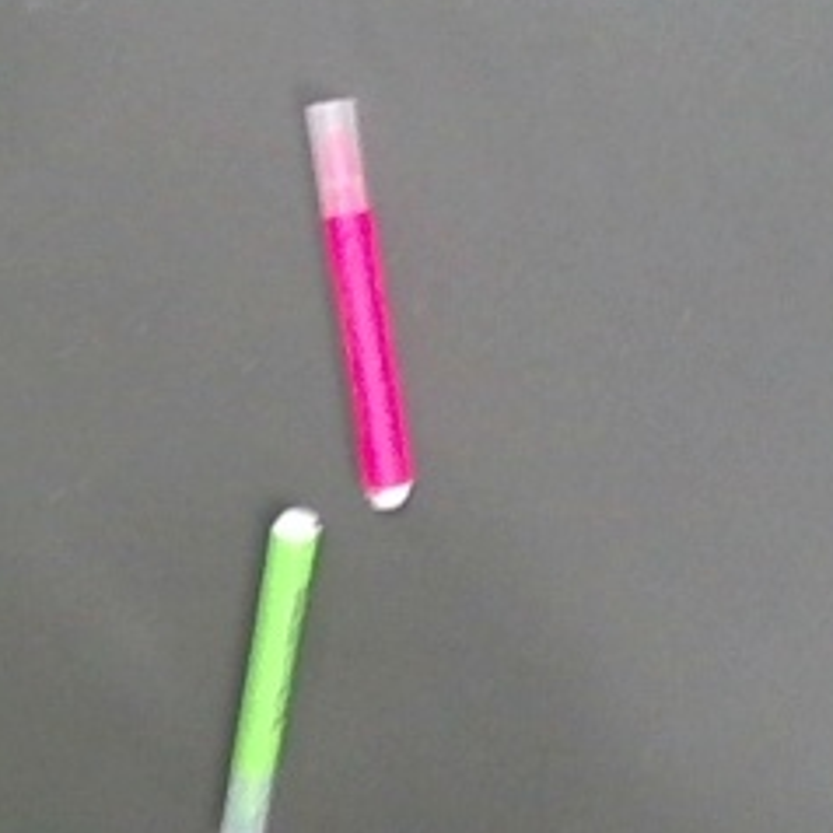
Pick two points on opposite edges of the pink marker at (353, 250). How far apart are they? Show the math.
Actual size: about 13.4 cm
Edge pixels: (331, 104), (393, 509)
Apparent size = sqrt((393 - 331)^2 + (509 - 104)^2) = 410 px
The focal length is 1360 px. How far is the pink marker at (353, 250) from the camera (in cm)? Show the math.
Distance = focal length * actual size / apparent size = 1360 * 13.4 / 410 = 44.4 cm
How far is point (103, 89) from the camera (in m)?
0.441
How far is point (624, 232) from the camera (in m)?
0.432
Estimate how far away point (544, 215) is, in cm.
43.4
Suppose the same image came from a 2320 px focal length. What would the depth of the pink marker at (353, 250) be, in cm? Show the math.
Distance = focal length * actual size / apparent size = 2320 * 13.4 / 410 = 75.8 cm
